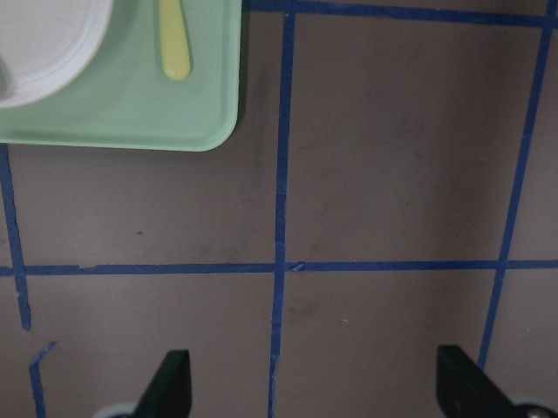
lateral gap to the plate at x=51, y=38	left 196 mm
the plate at x=51, y=38 distance along gripper axis	177 mm
TCP vertical move in camera frame for the plate at x=51, y=38	up
